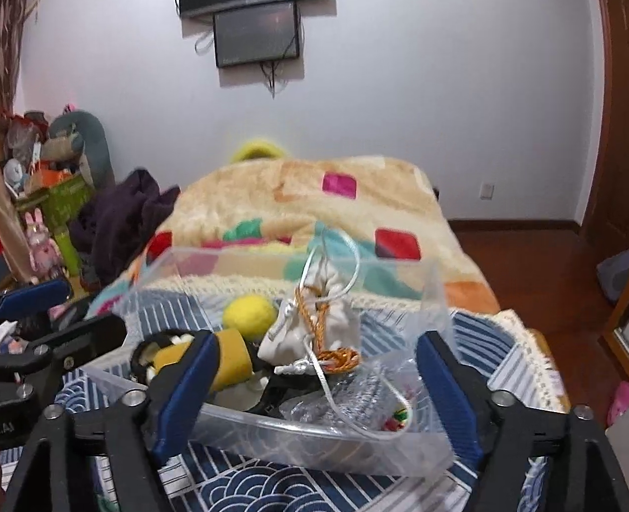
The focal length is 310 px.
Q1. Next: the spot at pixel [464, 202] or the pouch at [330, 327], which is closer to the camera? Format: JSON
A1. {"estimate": "pouch at [330, 327]"}

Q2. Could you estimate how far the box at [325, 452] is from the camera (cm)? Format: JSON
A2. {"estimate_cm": 14.2}

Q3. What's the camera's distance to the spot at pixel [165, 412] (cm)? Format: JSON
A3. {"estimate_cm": 6.7}

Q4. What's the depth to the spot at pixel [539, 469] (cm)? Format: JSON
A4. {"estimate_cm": 13.2}

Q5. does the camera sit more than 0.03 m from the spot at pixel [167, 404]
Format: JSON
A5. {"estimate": true}

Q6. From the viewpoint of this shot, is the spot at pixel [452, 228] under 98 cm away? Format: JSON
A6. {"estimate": false}

